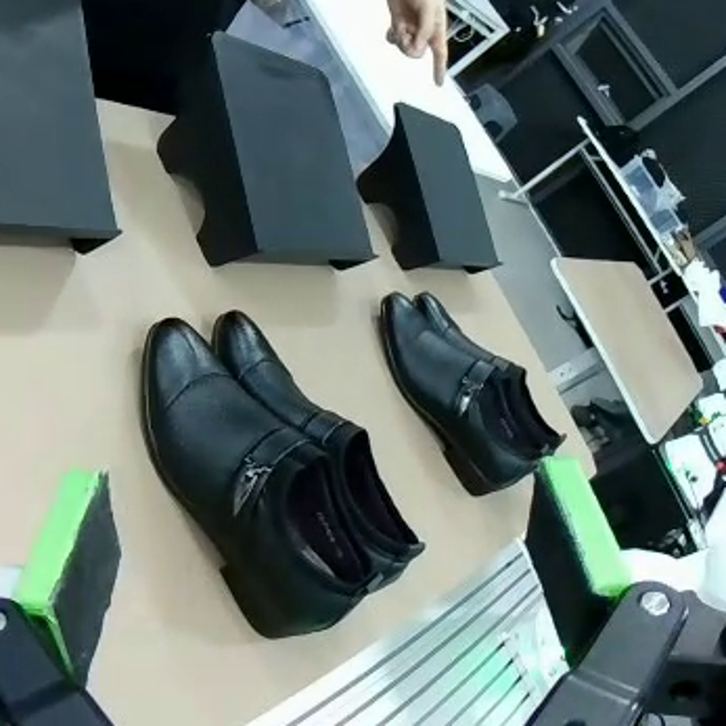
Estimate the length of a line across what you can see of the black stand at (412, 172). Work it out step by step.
True size ≈ 22.1 cm
Edge pixels: (396, 121), (444, 266)
Apparent size = √((444 − 396)² + (266 − 121)²) = 153 px
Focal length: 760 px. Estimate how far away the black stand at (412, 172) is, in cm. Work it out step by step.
Depth = focal length × true size ÷ apparent size = 760 × 22.1 ÷ 153 = 109.8 cm
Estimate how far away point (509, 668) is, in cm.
94.7
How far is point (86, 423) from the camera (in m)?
0.531
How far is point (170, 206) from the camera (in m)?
0.752
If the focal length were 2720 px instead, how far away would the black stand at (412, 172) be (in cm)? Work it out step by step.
Depth = focal length × true size ÷ apparent size = 2720 × 22.1 ÷ 153 = 392.9 cm
